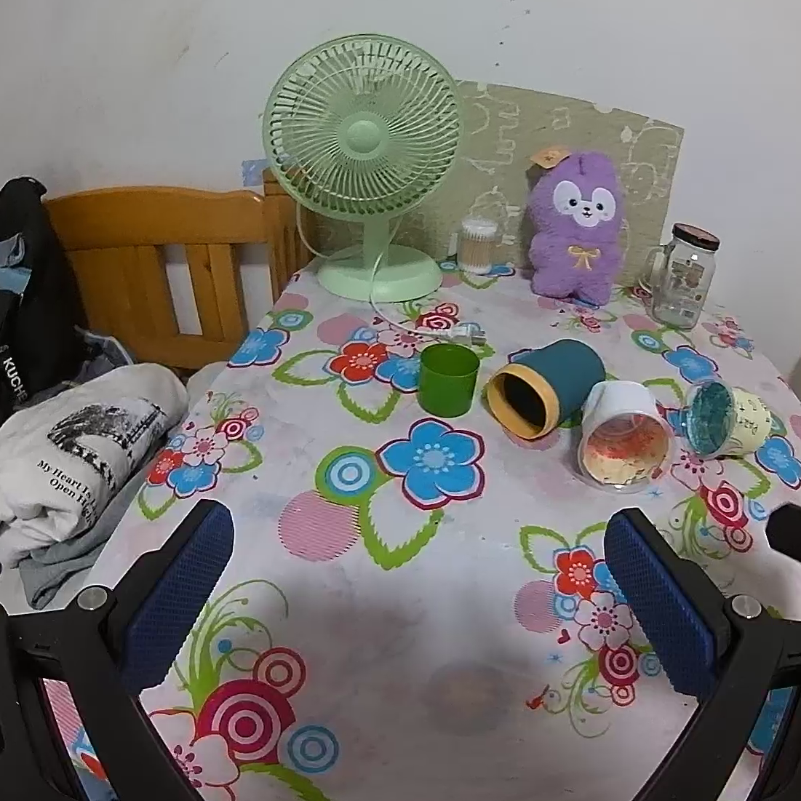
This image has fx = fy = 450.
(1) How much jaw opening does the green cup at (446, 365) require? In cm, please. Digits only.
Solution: 4.7
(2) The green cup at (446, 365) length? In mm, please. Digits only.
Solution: 68
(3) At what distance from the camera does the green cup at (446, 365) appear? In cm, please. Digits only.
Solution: 40.5
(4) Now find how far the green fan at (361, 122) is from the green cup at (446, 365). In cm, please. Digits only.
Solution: 25.9
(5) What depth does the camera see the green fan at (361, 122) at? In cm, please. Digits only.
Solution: 39.6
